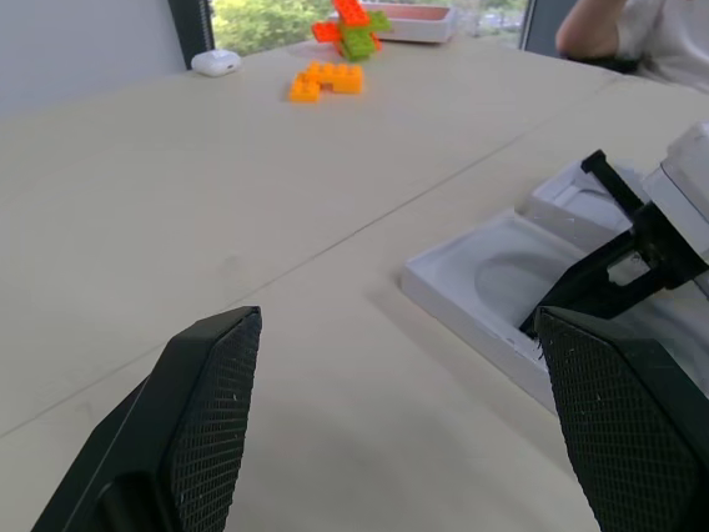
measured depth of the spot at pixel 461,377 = 23.2 cm
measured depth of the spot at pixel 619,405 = 7.1 cm
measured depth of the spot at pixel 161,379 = 6.9 cm
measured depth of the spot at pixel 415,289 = 27.3 cm
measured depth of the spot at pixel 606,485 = 7.4 cm
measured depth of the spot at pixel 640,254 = 22.8 cm
